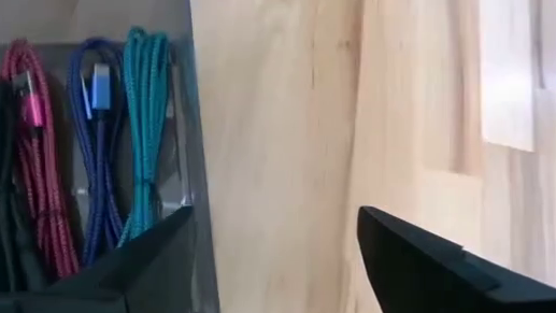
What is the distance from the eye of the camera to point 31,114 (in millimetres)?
171

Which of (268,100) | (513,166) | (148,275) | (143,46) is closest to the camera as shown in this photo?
(148,275)

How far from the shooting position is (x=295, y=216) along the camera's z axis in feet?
0.690

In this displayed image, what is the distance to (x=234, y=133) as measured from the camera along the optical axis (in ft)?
0.698

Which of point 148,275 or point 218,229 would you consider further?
point 218,229

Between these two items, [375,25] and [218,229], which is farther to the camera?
[375,25]

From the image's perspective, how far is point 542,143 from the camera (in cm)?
27.1

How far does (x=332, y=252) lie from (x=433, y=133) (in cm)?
11.1

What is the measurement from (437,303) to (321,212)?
142 millimetres

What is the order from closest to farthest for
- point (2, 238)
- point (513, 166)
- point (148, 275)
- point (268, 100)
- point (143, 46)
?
point (148, 275) < point (2, 238) < point (143, 46) < point (268, 100) < point (513, 166)

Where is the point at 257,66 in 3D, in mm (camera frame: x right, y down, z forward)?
(-14, -59, 227)

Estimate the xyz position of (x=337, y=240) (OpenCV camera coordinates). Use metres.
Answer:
(0.035, 0.051, 0.214)

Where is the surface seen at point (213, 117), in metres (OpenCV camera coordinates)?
(-0.040, -0.024, 0.212)

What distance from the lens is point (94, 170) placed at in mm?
178

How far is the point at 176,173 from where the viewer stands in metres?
0.198

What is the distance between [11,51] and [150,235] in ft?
0.580

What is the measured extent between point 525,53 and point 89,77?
1.042 feet

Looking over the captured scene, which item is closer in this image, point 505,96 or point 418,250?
point 418,250

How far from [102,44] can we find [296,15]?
0.128 metres

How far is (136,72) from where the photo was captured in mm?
186

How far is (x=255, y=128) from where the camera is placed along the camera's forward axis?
0.217 metres

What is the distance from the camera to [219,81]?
21.8cm

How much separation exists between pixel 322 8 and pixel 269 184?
13.3 cm
